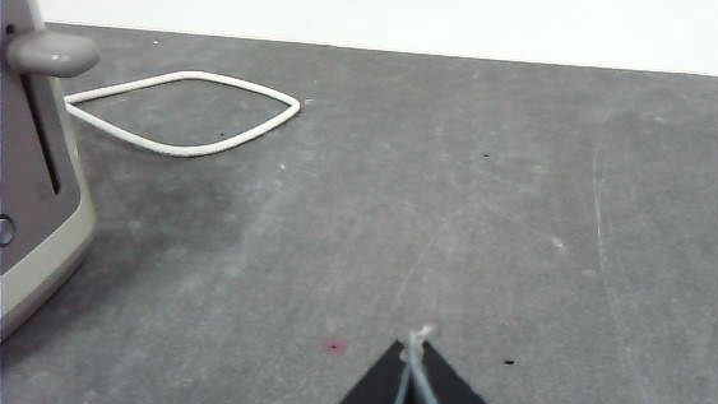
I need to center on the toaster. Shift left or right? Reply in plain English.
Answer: Relative to the gripper, the toaster is on the left.
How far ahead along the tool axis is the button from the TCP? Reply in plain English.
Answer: The axial distance from the jaws to the button is 4.7 inches.
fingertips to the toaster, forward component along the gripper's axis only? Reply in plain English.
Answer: Depth-wise, along the approach, the toaster lies in front of the fingers by 5.7 inches.
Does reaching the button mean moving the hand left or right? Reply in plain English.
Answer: To reach the button, the hand has to go left.
